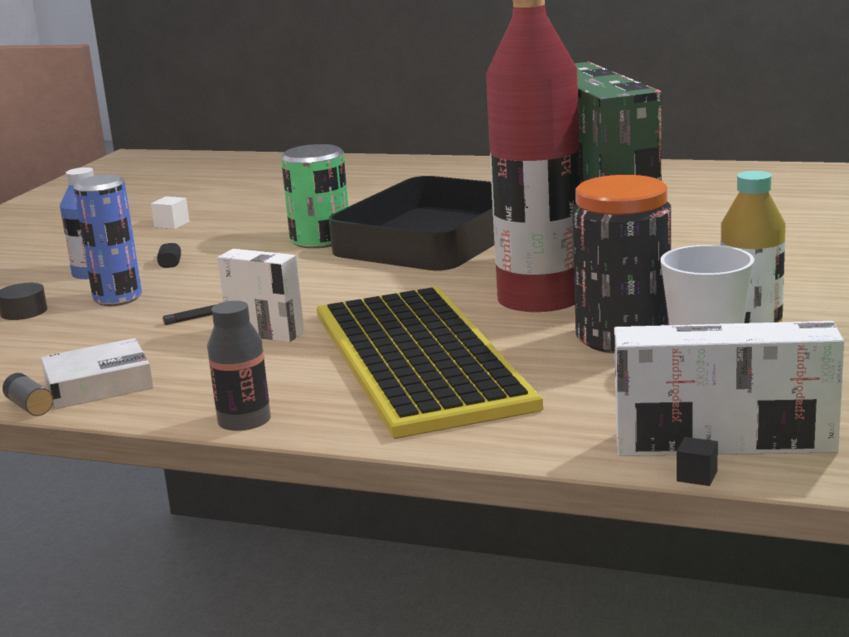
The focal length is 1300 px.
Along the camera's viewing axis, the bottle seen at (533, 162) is 1.25 metres out.
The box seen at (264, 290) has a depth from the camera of 1.26 metres.
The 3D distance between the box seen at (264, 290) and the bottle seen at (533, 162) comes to 0.29 metres.
